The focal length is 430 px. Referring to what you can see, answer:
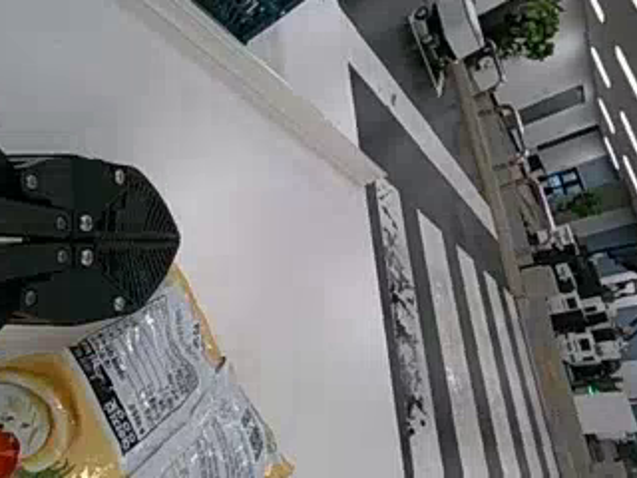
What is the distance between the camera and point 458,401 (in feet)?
9.84

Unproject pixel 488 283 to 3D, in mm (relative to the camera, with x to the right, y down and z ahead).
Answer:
(1922, 508, 4942)

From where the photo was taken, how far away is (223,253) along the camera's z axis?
0.39 meters

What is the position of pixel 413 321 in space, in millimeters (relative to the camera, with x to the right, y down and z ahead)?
(589, 518, 2726)

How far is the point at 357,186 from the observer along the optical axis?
2.244 feet

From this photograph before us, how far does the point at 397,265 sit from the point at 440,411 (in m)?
0.94

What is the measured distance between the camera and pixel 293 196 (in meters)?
0.52

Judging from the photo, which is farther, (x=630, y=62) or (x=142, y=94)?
(x=630, y=62)

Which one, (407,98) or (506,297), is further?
(506,297)

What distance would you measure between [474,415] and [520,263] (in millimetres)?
3826

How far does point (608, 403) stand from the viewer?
716.7 centimetres

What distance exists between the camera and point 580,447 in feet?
20.69

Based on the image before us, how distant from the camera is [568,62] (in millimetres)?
11972

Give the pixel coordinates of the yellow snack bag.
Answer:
[168, 379]

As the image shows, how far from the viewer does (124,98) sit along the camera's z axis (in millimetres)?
348

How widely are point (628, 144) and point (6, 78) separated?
13.12 m

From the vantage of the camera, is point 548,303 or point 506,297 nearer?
point 506,297

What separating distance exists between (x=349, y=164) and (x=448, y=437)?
255.6 cm
